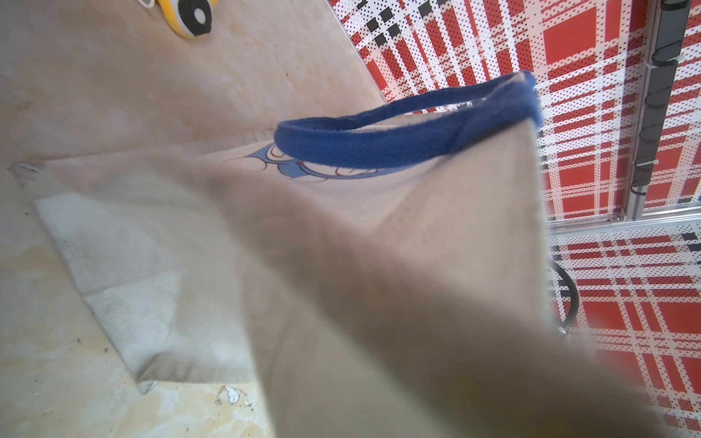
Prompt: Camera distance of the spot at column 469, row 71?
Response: 53.9 centimeters

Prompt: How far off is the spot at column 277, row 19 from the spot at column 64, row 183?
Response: 30.7 centimeters

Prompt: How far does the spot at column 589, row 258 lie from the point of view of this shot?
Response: 74.1 centimeters

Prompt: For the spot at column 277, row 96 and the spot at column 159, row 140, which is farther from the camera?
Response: the spot at column 277, row 96

